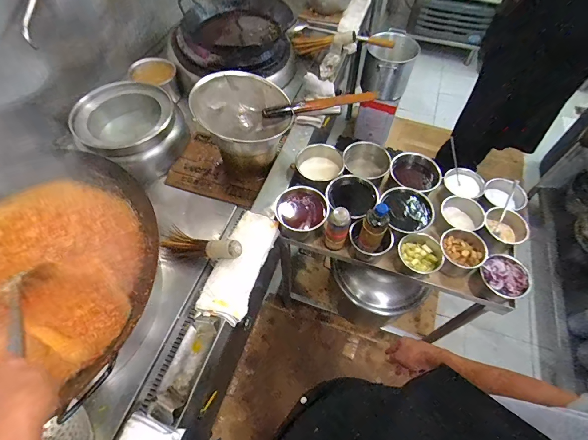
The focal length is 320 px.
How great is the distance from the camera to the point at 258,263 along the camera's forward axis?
0.883m

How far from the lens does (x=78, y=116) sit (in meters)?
1.069

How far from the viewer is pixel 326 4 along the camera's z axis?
1.610 meters

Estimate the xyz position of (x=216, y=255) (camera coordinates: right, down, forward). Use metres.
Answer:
(-0.212, 0.099, 0.876)

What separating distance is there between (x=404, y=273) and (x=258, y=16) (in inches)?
48.38

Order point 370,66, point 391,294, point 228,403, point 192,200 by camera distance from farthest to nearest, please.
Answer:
point 370,66
point 228,403
point 391,294
point 192,200

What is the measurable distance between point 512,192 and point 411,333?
819mm

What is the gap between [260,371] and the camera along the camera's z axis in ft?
4.986

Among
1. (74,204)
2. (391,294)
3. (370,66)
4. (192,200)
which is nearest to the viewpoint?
(74,204)

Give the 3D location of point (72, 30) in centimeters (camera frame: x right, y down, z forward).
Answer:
(-80.1, -68.4, 114.6)

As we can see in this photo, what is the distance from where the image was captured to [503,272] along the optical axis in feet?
2.719

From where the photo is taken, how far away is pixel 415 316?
4.993ft

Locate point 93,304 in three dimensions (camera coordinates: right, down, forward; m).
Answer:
(-0.415, 0.176, 0.658)

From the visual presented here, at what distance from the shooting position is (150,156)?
43.14 inches

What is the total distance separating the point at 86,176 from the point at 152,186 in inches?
13.43

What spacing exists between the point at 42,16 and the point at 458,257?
1491mm

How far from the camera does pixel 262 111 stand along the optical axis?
97.1 centimetres

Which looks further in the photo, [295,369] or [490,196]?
[295,369]

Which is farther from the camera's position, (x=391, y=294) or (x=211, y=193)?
(x=391, y=294)

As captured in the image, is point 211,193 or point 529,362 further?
point 529,362

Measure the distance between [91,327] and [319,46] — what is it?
141.5 centimetres

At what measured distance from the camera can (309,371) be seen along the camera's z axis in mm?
1537

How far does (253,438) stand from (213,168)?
1196mm
